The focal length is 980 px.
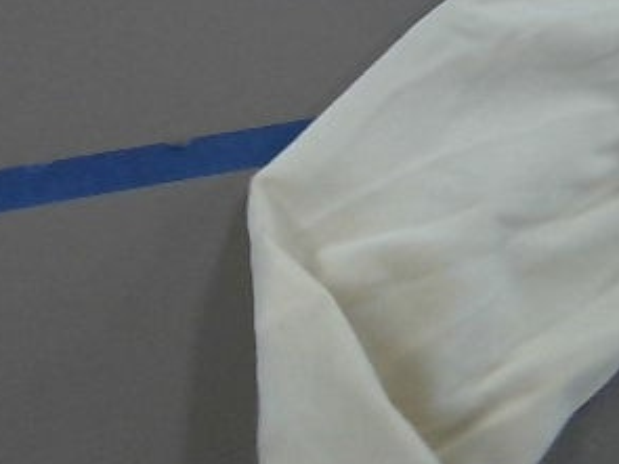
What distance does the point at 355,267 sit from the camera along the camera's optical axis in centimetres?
24.2

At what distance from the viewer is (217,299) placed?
244 mm

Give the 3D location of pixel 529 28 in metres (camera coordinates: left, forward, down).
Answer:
(-0.059, 0.254, -0.055)

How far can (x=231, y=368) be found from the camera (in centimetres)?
24.3

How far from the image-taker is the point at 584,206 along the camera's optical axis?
252 mm

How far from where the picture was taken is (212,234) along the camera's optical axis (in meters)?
0.24

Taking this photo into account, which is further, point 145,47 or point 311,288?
point 145,47

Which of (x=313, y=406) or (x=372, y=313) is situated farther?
(x=372, y=313)

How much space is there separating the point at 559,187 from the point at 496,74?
34 millimetres

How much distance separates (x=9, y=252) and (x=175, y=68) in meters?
0.06

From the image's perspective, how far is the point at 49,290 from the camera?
239mm

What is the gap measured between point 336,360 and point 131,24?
101mm

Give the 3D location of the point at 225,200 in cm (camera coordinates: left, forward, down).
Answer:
(2.1, 24.7, -0.8)

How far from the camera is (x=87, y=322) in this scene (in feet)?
0.79

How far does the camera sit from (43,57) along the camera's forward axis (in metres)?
0.24

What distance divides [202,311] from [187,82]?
0.186 feet

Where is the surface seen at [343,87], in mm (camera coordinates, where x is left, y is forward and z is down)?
(-9, 253, -38)

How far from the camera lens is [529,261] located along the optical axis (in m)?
0.25

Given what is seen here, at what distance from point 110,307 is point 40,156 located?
1.56 inches

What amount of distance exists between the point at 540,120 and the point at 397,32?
0.04 m

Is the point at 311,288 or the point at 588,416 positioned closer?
the point at 311,288
